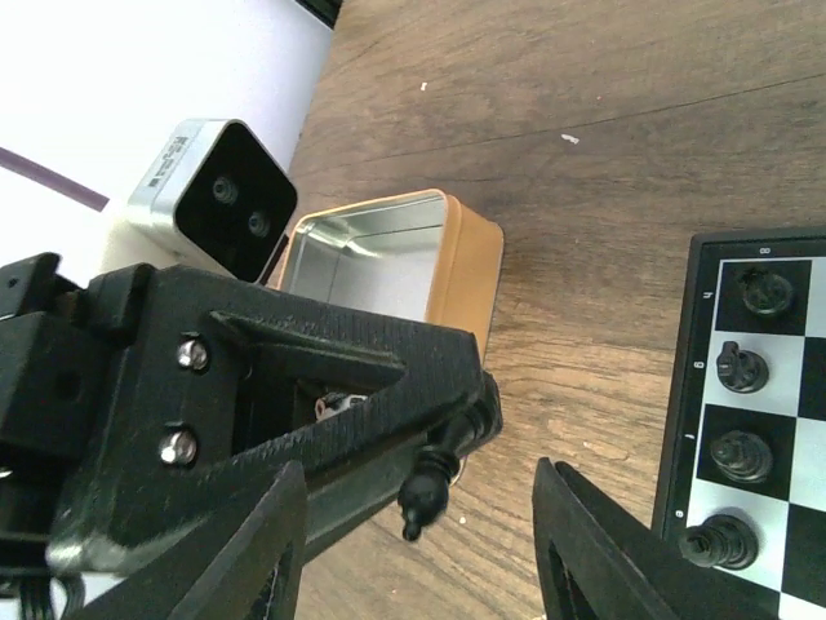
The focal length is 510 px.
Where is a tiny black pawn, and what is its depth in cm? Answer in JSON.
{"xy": [724, 543], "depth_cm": 18.6}
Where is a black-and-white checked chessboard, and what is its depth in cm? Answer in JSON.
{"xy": [784, 506], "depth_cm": 18.5}
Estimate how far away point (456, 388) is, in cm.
10.4
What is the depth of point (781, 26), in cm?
24.7
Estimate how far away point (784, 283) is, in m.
0.200
